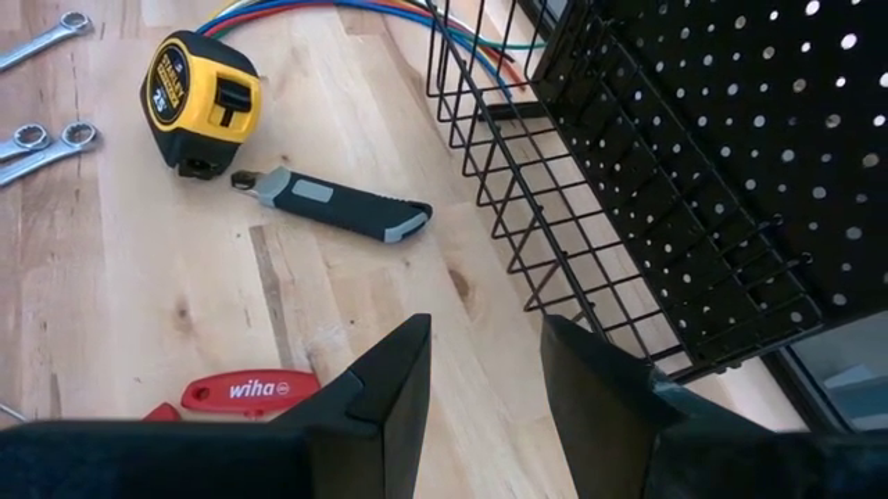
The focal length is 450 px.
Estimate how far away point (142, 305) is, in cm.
28.4
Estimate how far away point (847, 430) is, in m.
0.338
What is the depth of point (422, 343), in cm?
8.6
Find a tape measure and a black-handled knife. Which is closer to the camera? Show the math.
Tape measure: at (201, 96), depth ≈ 28.9 cm
Black-handled knife: at (386, 219), depth ≈ 33.1 cm
Comparison: 28.9 < 33.1
Closer: tape measure
